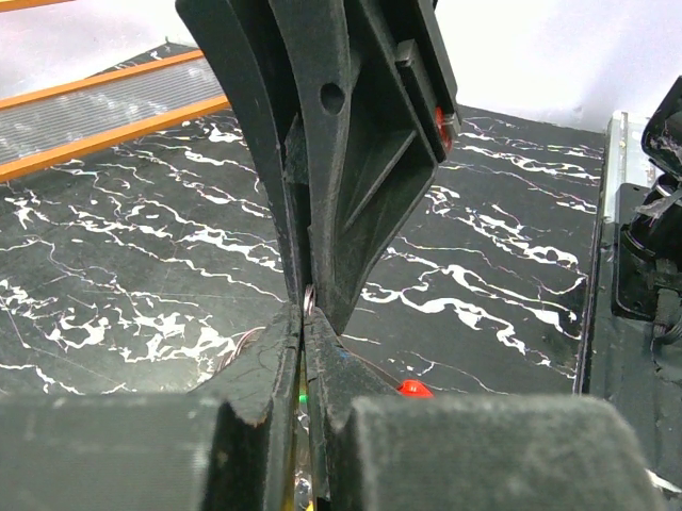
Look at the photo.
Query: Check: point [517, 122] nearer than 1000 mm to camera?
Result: yep
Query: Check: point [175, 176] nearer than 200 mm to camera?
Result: nope
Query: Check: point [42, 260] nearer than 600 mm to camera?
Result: yep
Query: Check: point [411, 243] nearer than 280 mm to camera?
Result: nope
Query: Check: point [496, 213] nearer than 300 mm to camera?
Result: nope
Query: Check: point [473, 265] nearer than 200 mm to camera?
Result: nope
